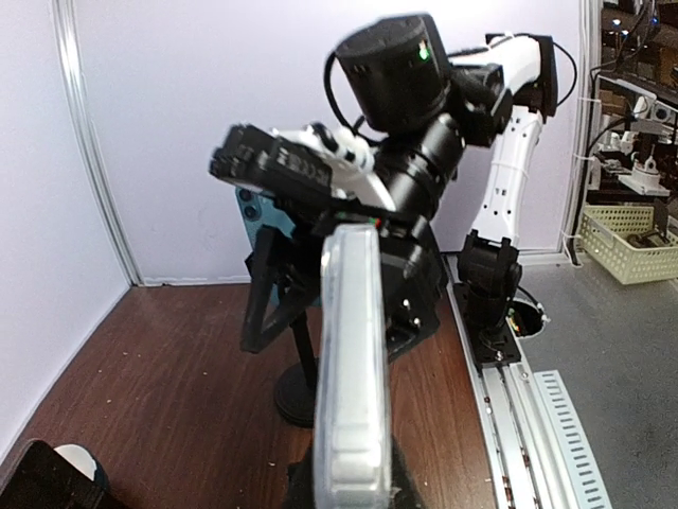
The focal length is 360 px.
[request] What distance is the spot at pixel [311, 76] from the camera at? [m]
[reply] 0.563
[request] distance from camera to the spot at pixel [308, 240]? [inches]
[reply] 9.3
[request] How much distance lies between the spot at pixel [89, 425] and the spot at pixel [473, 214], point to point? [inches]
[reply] 30.5
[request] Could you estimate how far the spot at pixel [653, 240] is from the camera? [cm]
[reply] 65.1
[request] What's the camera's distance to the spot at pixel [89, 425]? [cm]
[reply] 40.3
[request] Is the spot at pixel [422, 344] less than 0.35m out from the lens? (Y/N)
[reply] N.
